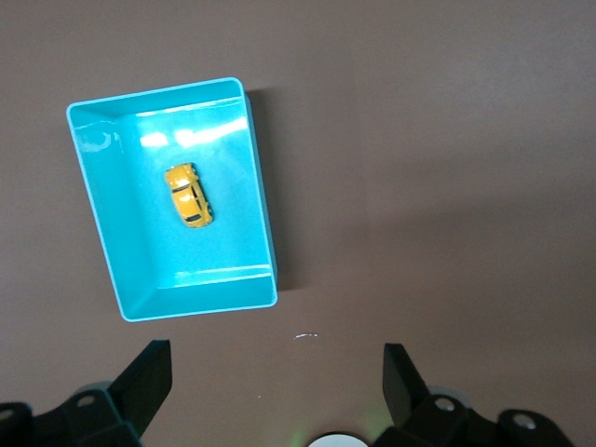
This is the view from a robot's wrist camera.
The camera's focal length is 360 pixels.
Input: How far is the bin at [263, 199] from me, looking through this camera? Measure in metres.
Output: 0.555 metres
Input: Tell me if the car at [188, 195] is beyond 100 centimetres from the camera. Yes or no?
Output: no
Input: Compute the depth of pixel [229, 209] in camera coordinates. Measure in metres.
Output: 0.610 metres
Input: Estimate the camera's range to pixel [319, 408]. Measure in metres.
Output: 0.690 metres
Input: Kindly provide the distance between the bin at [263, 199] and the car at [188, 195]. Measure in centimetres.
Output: 11.7 centimetres
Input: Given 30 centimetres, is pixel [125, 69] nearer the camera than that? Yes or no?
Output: no
